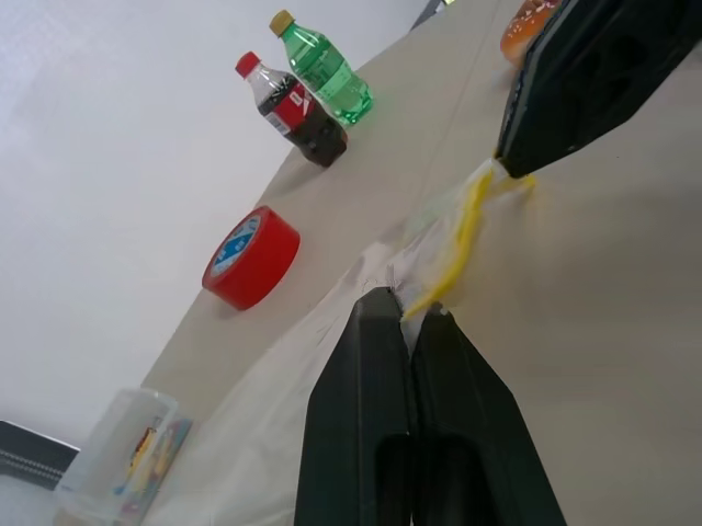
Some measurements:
For point <672, 63> versus point <319, 90>, closer to the camera is point <672, 63>.
Point <656, 75> appears at a camera distance of 10cm.
The photo places point <45, 80> at a depth of 67cm.
Point <616, 20> is at a depth of 9cm.
